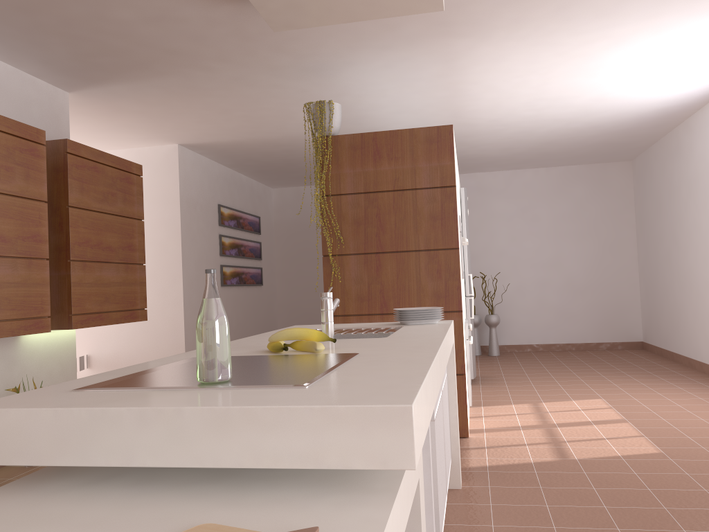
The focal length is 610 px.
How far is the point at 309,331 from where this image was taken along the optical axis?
183 centimetres

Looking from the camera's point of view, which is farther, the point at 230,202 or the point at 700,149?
the point at 230,202

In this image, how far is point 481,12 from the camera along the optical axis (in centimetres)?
346

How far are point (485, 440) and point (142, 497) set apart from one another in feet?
10.1

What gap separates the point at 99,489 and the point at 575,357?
286 inches

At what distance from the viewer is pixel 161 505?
0.99m

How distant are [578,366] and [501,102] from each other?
3.17 metres

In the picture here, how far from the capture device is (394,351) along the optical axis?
1722 mm

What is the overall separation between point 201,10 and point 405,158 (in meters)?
1.51

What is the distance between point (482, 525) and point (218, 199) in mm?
5388

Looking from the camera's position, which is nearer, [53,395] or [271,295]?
[53,395]

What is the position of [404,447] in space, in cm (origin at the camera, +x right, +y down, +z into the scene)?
(8, 28, 95)

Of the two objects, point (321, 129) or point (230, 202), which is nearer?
point (321, 129)

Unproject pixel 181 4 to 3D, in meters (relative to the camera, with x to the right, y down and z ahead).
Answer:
(-0.90, -1.37, 3.21)

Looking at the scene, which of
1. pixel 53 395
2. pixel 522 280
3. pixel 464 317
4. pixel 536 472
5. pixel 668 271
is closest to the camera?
pixel 53 395

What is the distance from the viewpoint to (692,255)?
6.12m

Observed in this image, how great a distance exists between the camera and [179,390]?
1195 mm

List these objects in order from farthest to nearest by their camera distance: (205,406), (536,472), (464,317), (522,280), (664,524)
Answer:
(522,280) → (464,317) → (536,472) → (664,524) → (205,406)

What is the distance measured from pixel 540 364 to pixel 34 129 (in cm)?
568

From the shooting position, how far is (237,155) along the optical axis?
22.3 ft

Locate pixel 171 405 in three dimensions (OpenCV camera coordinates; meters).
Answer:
(-0.31, 0.23, 1.03)

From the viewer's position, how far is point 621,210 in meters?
8.19

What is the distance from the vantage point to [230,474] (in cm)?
114
